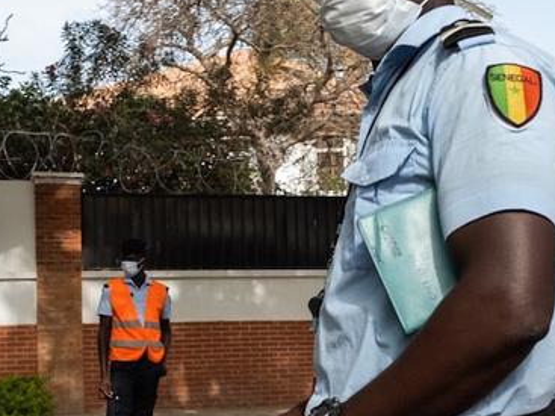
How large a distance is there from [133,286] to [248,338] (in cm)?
626

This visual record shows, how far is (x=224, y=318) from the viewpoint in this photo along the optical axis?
52.3ft

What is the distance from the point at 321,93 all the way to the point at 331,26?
2161 centimetres

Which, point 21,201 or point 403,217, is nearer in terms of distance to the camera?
point 403,217

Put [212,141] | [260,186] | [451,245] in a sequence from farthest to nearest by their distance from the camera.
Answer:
1. [260,186]
2. [212,141]
3. [451,245]

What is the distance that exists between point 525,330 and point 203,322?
46.7 feet

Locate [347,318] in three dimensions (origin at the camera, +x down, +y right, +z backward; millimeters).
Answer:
(162, 102, -1931)

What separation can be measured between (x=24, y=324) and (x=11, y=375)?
88 cm

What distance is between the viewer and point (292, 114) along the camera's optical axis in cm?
2363

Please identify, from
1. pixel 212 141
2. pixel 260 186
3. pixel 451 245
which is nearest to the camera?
pixel 451 245

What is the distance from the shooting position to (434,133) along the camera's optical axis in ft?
6.13

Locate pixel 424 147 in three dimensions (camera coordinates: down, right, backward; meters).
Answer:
(-0.09, 0.21, -1.89)

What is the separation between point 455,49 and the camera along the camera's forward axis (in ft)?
6.32

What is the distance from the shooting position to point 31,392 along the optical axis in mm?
12673

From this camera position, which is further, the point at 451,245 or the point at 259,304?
the point at 259,304

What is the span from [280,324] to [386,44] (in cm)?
1409

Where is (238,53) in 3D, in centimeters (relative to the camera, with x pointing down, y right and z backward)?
(-297, -76, -2534)

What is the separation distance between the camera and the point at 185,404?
15.7 m

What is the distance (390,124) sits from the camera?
196 centimetres

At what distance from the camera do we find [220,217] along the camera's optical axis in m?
16.3

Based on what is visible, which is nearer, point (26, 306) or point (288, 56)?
point (26, 306)

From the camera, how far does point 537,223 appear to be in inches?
69.0

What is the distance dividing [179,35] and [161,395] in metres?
9.34
